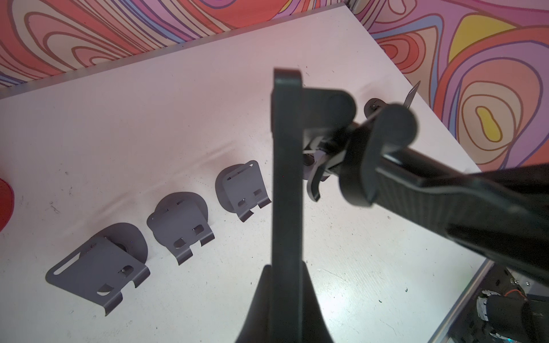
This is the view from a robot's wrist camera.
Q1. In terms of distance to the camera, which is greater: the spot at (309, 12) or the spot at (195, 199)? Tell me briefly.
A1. Probably the spot at (309, 12).

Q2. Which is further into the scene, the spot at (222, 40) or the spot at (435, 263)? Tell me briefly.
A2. It's the spot at (222, 40).

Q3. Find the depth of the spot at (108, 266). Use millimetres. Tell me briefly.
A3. Close to 236 millimetres.

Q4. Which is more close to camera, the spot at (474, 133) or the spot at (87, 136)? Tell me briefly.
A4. The spot at (87, 136) is nearer.

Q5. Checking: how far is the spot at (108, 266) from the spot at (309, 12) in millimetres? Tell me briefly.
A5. The distance is about 703 millimetres.

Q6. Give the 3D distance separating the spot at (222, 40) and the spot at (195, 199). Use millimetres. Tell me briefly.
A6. roughly 360 millimetres

